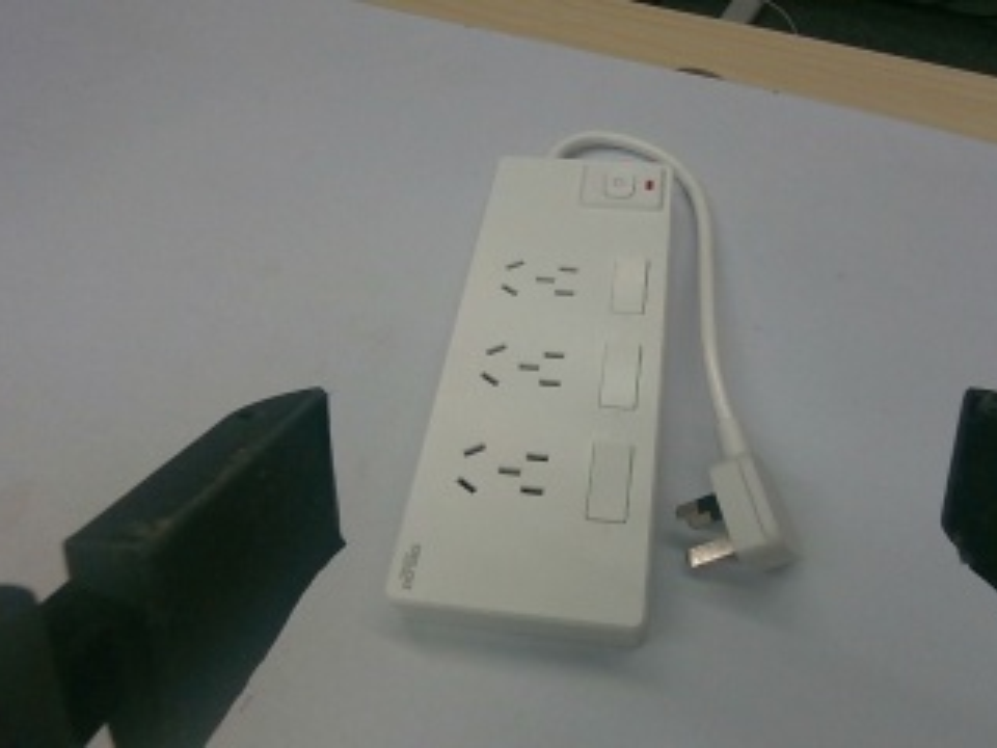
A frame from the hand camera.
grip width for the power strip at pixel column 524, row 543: 3.3 inches
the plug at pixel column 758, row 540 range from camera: 8.5 inches
